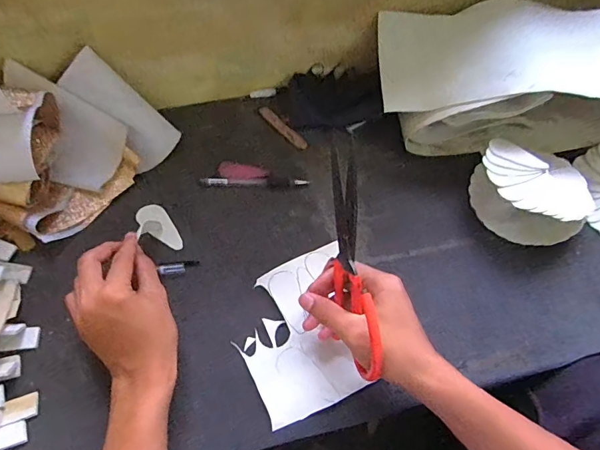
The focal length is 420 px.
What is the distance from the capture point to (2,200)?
445mm

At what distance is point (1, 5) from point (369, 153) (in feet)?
1.430

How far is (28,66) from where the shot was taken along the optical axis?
488 mm

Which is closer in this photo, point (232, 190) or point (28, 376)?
point (28, 376)

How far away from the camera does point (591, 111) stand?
57.4 centimetres

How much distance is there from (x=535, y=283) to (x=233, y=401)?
0.369 m

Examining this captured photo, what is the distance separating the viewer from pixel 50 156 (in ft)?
1.631

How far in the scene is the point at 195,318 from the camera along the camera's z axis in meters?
0.437

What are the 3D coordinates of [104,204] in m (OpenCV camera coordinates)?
(-0.234, -0.023, 0.502)

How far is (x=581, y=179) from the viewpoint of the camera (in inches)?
20.66

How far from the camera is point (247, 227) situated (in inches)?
19.75

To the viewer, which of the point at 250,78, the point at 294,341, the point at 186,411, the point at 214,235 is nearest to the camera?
the point at 186,411

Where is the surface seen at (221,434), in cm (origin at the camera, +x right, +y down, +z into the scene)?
(-7.3, 19.7, 37.4)

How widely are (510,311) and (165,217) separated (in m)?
0.413

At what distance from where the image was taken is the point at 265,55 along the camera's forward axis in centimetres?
58.2

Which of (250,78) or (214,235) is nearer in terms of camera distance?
(214,235)

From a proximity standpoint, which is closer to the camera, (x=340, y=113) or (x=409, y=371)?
(x=409, y=371)

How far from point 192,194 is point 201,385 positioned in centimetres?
23.2

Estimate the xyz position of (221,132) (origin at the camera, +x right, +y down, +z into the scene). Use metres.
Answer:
(-0.105, -0.120, 0.575)

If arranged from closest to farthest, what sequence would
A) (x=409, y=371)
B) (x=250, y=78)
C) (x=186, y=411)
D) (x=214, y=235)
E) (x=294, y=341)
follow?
(x=409, y=371)
(x=186, y=411)
(x=294, y=341)
(x=214, y=235)
(x=250, y=78)

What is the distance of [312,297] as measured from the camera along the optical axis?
0.376 meters

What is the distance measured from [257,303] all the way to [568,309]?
355mm

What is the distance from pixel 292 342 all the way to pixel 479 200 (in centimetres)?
30.1
